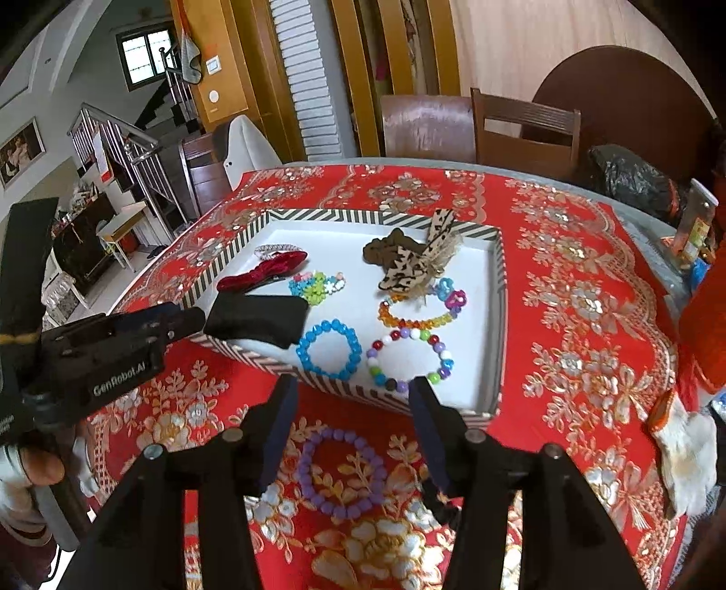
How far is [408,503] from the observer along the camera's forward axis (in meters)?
0.155

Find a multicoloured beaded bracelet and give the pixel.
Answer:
[409,359]

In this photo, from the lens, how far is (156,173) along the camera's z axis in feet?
5.491

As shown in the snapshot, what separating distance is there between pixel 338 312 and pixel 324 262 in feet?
0.288

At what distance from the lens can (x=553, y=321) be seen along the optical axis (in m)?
0.229

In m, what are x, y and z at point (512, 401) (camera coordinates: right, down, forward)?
(0.131, 0.074, 0.189)

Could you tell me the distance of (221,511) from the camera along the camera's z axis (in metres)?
0.047

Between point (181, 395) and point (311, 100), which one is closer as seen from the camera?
point (181, 395)

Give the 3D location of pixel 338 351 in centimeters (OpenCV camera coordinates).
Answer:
(-1.1, 3.7, 24.8)

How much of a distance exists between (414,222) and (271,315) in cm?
20.2

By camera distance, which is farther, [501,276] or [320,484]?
[501,276]

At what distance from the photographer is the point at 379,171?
0.517 meters

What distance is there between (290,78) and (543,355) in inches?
50.98

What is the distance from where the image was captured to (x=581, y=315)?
0.735ft

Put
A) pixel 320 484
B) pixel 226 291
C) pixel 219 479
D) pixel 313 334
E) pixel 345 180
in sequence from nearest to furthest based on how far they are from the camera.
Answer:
1. pixel 219 479
2. pixel 320 484
3. pixel 313 334
4. pixel 226 291
5. pixel 345 180

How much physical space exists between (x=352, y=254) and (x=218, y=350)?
7.55 inches

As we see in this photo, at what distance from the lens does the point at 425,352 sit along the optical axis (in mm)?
231

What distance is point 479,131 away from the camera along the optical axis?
2.254ft

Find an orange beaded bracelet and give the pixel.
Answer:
[420, 316]

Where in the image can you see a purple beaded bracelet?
[343,474]

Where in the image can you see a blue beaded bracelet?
(329,350)
